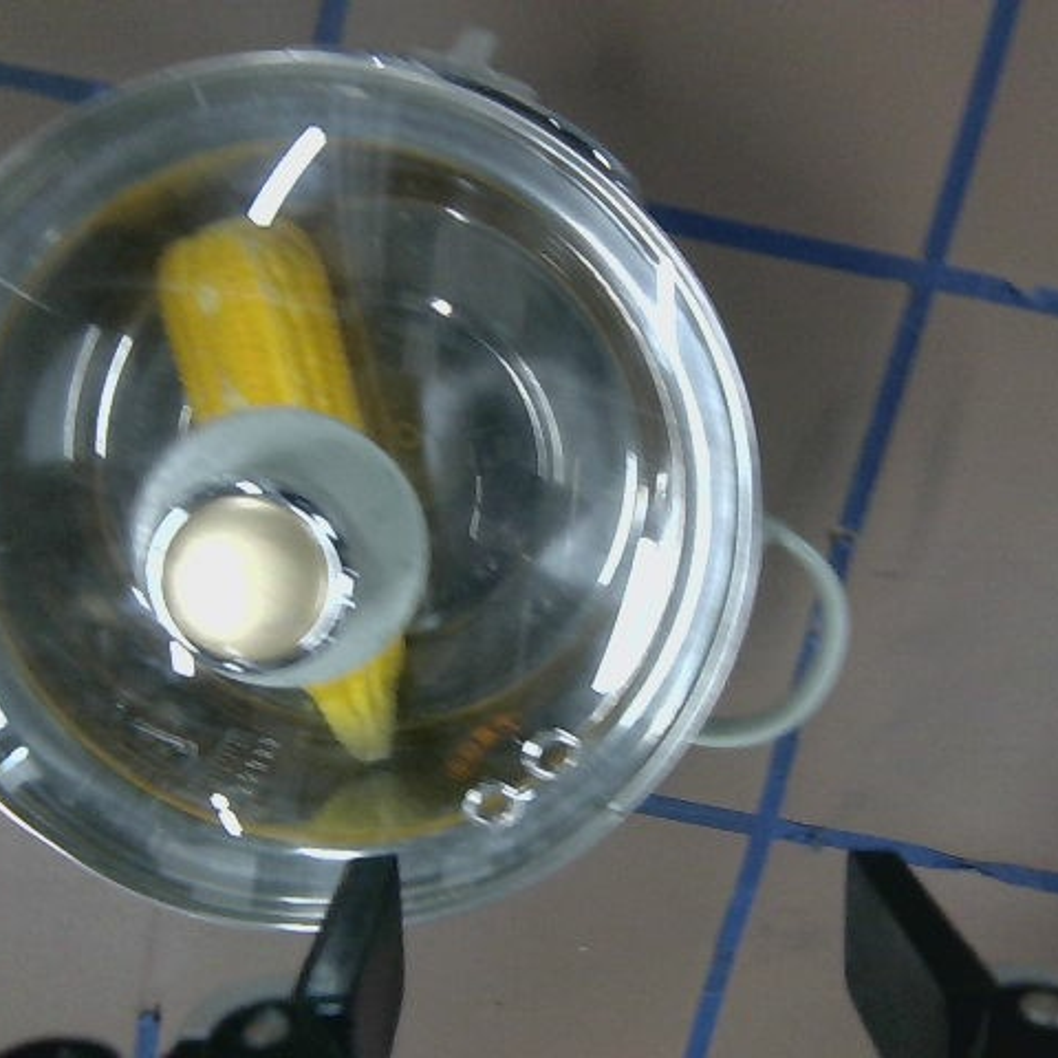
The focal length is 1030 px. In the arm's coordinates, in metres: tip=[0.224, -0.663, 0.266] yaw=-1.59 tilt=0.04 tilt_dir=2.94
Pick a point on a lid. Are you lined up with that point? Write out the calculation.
Lid: at (563, 441)
Going straight down, the gripper lands at: (585, 624)
Error right in the picture: about -0.006 m
Error up in the picture: about 0.059 m
Picture right, in the arm's axes = (cos(yaw), sin(yaw)) = (cos(-1.59), sin(-1.59)) = (-0.019, -1.000)
Picture up, in the arm's axes = (-sin(yaw), cos(yaw)) = (1.000, -0.019)
Move = error right * picture right + error up * picture up = -0.006 * (-0.019, -1.000) + 0.059 * (1.000, -0.019) = (0.059, 0.005) m
Target = tip + move = (0.224, -0.663) + (0.059, 0.005) = (0.283, -0.658) m
Length of the move = sqrt(0.059^2 + 0.005^2) = 0.059 m
Lined up (within 0.02 m)? 0.059 >= 0.02, so no
